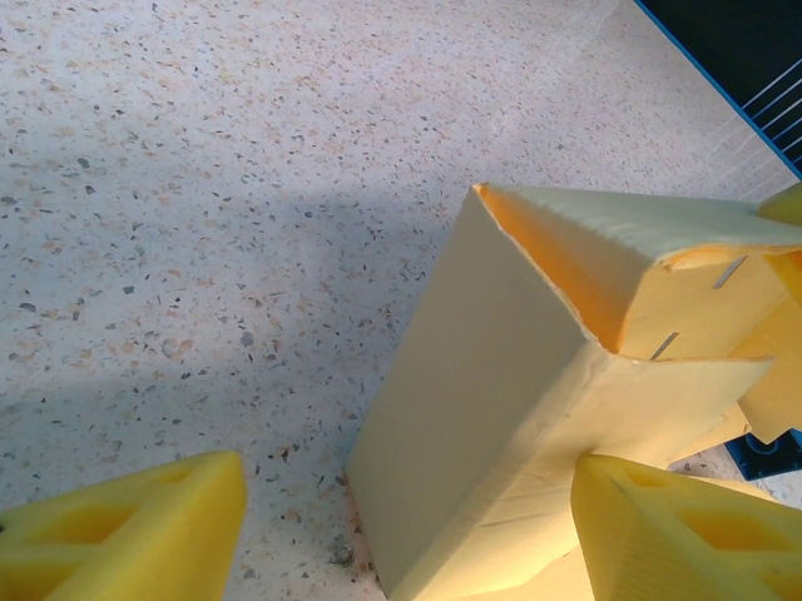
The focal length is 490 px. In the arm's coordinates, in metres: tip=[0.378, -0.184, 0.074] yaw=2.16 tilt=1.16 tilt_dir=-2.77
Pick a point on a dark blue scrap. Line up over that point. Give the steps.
Dark blue scrap: at (767, 453)
Where the gripper would land: (311, 535)
Gap right in the picture: about 0.223 m
Gap up in the picture: about 0.055 m
Picture right, in the arm's axes = (cos(yaw), sin(yaw)) = (cos(2.16), sin(2.16)) = (-0.556, 0.831)
Picture up, in the arm's axes = (-sin(yaw), cos(yaw)) = (-0.831, -0.556)
Move = gap right * picture right + gap up * picture up = 0.223 * (-0.556, 0.831) + 0.055 * (-0.831, -0.556) = (-0.170, 0.155) m
Goal = tip + move = (0.378, -0.184) + (-0.170, 0.155) = (0.208, -0.029) m
Length of the move = sqrt((-0.170)^2 + 0.155^2) = 0.230 m
Already lined up (within 0.02 m)? 0.230 >= 0.02, so no
